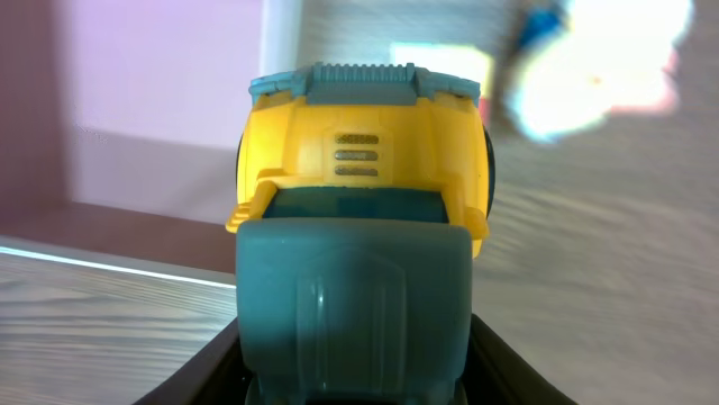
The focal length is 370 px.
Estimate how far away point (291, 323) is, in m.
0.061
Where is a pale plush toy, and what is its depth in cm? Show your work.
Pixel: (595, 68)
Edges: (513, 70), (674, 70)
Size in the image = 674 − 513 = 161 px
Real size ≈ 10.8 cm
Distance from the camera = focal length × real size / size in the image = 370 × 10.8 / 161 = 24.8 cm
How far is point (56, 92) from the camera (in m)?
0.274
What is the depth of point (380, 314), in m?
0.060
